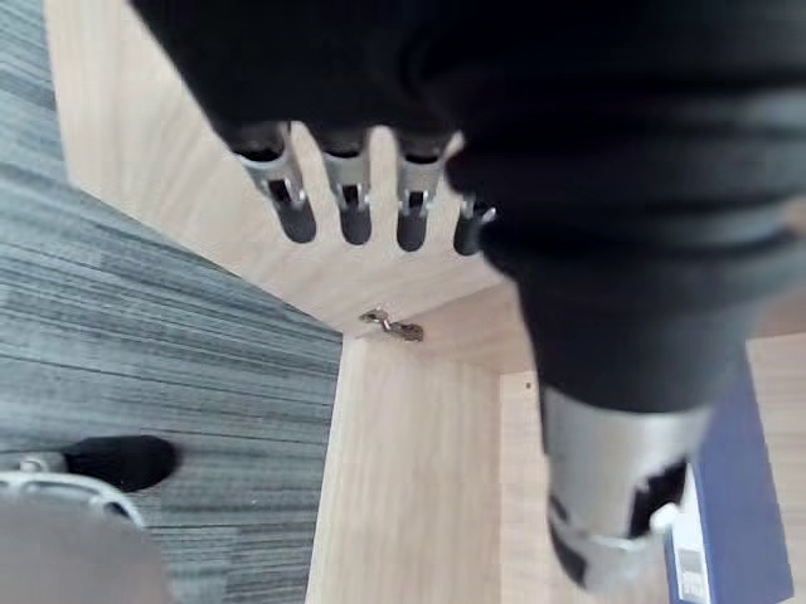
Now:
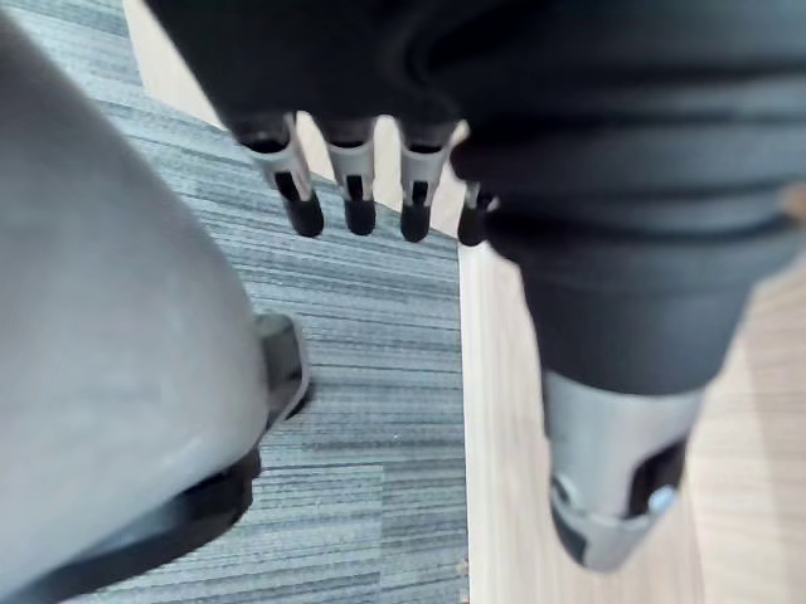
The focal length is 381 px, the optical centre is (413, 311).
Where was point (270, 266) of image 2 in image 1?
[160, 338]
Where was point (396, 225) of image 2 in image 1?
[290, 309]
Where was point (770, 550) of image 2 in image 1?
out of view
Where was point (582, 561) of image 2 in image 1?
on the gripper
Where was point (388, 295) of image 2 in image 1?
[271, 371]
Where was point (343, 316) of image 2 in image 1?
[224, 388]
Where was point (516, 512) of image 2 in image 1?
[347, 573]
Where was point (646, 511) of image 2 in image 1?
on the gripper
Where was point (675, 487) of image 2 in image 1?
on the gripper
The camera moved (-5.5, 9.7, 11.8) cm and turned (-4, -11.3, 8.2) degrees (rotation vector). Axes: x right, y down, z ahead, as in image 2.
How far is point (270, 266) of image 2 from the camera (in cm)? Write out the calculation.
Same point in image 1: (160, 338)
Lens distortion: small
With the camera's turn undone = (160, 338) rotated by (4, 11.3, -8.2) degrees = (261, 337)
Parallax in y = 337 - 266 = 71 px
Pixels from centre = 337 - 311 = 26 px
Depth = (focal length * move down - pixels from centre * move ahead) / parallax = (381 * 9.7 - 26 * 11.8) / 71 = (3695.7 - 306.8) / 71 = 3388.9 / 71 = 47.7 cm
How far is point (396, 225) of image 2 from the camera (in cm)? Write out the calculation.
Same point in image 1: (290, 309)
Lens distortion: small
With the camera's turn undone = (290, 309) rotated by (4, 11.3, -8.2) degrees = (368, 295)
Parallax in y = 295 - 225 = 70 px
Pixels from centre = 295 - 311 = -16 px
Depth = (focal length * move down - pixels from centre * move ahead) / parallax = (381 * 9.7 - (-16) * 11.8) / 70 = (3695.7 - (-188.8)) / 70 = 3884.5 / 70 = 55.5 cm
